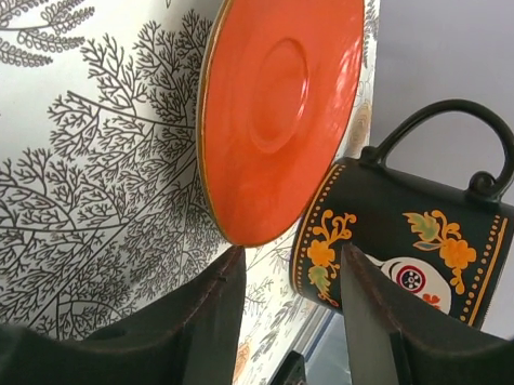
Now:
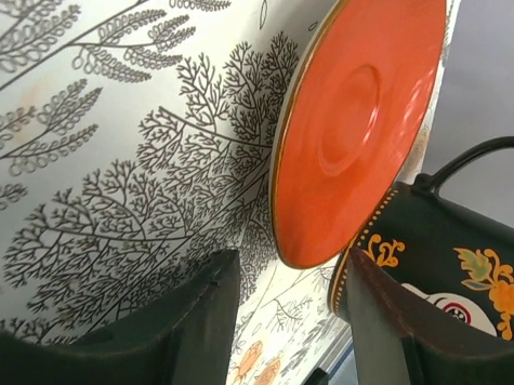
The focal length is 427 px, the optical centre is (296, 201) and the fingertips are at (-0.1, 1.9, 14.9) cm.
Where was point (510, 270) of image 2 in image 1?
[457, 228]
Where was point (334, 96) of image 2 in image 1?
[257, 71]
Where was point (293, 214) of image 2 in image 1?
[231, 195]
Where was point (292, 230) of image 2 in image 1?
[233, 211]
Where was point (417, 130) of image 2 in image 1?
[352, 101]
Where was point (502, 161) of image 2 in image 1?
[441, 125]
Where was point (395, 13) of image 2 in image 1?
out of view
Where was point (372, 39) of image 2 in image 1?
[287, 11]
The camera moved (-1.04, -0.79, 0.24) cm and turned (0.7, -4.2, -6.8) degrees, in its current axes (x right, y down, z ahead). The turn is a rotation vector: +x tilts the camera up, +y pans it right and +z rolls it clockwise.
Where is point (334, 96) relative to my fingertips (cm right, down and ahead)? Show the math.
Same point in image 1: (257, 71)
Lens distortion: small
With the camera's turn undone = (257, 71) rotated by (-0.7, 4.2, 6.8) degrees = (304, 75)
Parallax in x = 304 − 334 = -30 px
Pixels from centre = 304 − 296 = 8 px
Depth = (focal length × move right − pixels from centre × move ahead) / parallax = (427 × (-1.04) − 8 × 0.24) / (-30) = (-444.08 − 1.92) / (-30) = -446 / (-30) = 14.9 cm
Right of the camera = (x − centre x) × depth / focal length = (334 − 296) × 14.9 / 427 = 1.3 cm
Down from the camera = (y − centre y) × depth / focal length = (96 − 201) × 14.9 / 427 = -3.7 cm
From the fingertips = (right, down, depth) − fingertips = (1.3, -3.7, 14.9) − (-0.1, 1.9, 14.9) = (1.4, -5.6, 0.0) cm
Would closing now pinch that exact spot? no
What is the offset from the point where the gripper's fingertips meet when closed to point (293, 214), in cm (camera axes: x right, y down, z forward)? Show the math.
Same point in image 1: (231, 195)
Lens distortion: small
With the camera's turn undone = (231, 195) rotated by (-0.7, 4.2, 6.8) degrees = (264, 194)
Parallax in x = 264 − 293 = -29 px
Pixels from centre = 264 − 296 = -32 px
Depth = (focal length × move right − pixels from centre × move ahead) / parallax = (427 × (-1.04) − (-32) × 0.24) / (-29) = (-444.08 − (-7.68)) / (-29) = -436.4 / (-29) = 15.0 cm
Right of the camera = (x − centre x) × depth / focal length = (293 − 296) × 15.0 / 427 = -0.1 cm
Down from the camera = (y − centre y) × depth / focal length = (214 − 201) × 15.0 / 427 = 0.5 cm
From the fingertips = (right, down, depth) − fingertips = (-0.1, 0.5, 15.0) − (-0.1, 1.9, 14.9) = (0.0, -1.4, 0.1) cm
Would closing now pinch that exact spot? maybe
